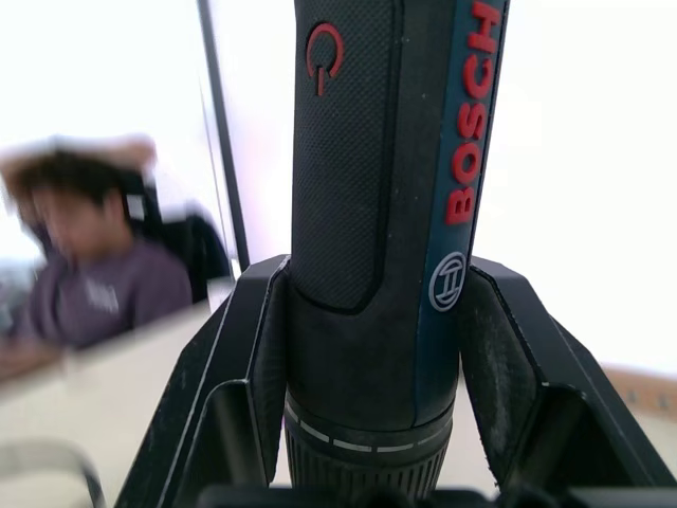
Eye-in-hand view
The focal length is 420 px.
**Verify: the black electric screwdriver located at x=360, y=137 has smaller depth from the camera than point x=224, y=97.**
yes

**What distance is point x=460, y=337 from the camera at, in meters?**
It's roughly 0.081 meters from the lens.

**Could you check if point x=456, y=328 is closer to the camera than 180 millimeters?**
yes

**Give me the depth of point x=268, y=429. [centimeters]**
Looks like 6.8 centimeters.

